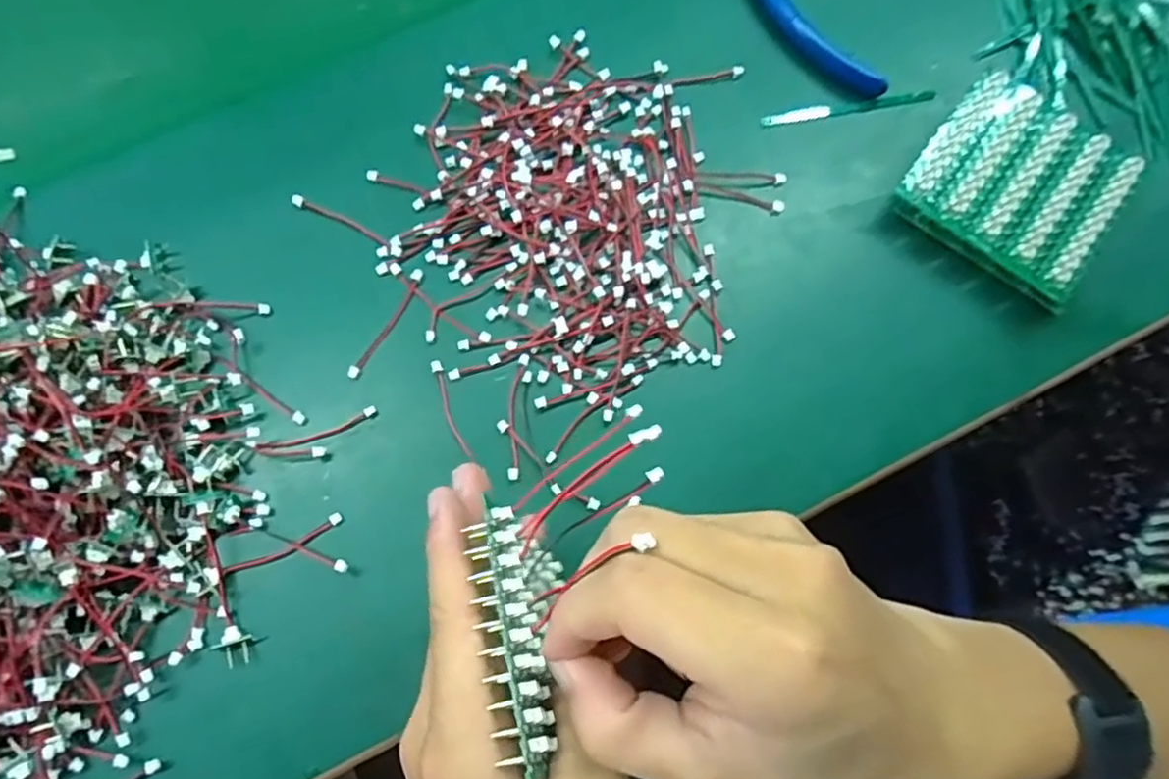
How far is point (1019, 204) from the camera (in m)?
0.32
